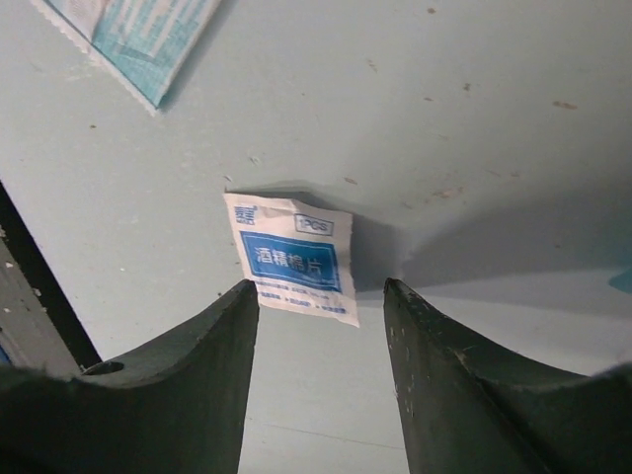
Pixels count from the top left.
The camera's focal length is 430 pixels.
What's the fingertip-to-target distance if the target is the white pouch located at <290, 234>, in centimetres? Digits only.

2.2

